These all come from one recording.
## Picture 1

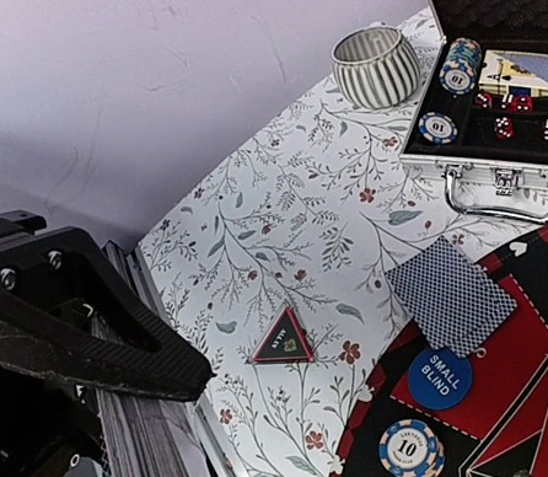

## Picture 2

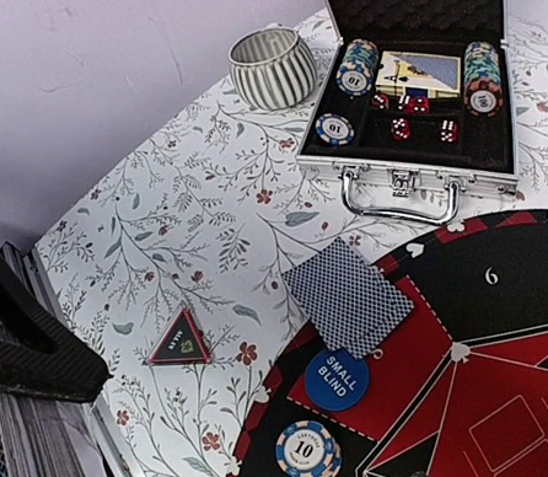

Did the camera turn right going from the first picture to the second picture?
yes

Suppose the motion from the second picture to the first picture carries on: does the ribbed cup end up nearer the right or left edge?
right

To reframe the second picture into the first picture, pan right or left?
left

